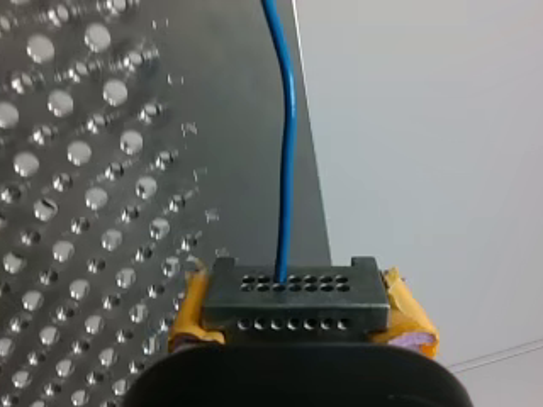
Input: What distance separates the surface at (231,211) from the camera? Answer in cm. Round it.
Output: around 22 cm
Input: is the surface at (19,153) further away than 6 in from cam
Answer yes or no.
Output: yes
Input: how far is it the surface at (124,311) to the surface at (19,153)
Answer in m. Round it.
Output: around 0.08 m
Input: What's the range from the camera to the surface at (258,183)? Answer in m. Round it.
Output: around 0.22 m
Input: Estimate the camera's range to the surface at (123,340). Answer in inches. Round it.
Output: around 9 in
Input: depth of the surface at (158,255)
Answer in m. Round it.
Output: around 0.22 m
